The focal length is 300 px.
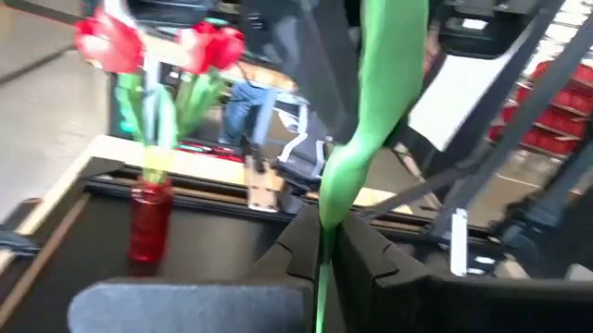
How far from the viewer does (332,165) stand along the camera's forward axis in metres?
0.088

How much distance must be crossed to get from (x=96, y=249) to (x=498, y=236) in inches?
35.59

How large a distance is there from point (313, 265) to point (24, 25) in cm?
438.1

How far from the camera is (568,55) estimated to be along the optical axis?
1.641 feet

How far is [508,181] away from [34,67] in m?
5.061

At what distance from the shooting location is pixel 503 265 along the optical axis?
2.571ft

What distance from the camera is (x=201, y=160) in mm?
671

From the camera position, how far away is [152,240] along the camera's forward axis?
1.365 feet

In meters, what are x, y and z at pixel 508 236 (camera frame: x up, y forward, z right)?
(-0.175, 0.777, 0.548)

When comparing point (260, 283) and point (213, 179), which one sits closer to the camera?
point (260, 283)

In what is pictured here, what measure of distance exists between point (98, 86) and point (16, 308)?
2811 millimetres

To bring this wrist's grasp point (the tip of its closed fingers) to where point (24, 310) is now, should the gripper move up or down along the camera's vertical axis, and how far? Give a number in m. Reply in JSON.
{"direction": "down", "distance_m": 0.139}

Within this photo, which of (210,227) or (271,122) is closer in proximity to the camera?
(210,227)

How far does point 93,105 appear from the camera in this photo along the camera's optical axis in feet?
7.620

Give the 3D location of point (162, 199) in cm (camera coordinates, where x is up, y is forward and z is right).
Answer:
(-3.9, 38.9, -17.7)

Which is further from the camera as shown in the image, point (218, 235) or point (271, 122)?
point (271, 122)

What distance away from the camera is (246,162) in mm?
718

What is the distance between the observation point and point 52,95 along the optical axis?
225.0 cm

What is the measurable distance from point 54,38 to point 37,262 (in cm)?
377.9

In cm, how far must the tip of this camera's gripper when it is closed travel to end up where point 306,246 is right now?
3.8

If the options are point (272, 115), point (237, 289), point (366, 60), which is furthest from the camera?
point (272, 115)

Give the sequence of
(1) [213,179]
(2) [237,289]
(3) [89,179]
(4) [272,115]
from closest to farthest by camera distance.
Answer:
1. (2) [237,289]
2. (3) [89,179]
3. (1) [213,179]
4. (4) [272,115]

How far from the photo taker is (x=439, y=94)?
9.613ft

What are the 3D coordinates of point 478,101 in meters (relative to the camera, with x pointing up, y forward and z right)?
(0.561, 2.445, 1.479)

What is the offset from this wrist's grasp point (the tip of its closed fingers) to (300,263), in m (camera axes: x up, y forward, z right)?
(-0.001, -0.046, -0.010)

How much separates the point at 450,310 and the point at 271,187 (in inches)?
24.12

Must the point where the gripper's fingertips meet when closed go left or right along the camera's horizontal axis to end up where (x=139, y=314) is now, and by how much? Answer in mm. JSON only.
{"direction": "left", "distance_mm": 29}
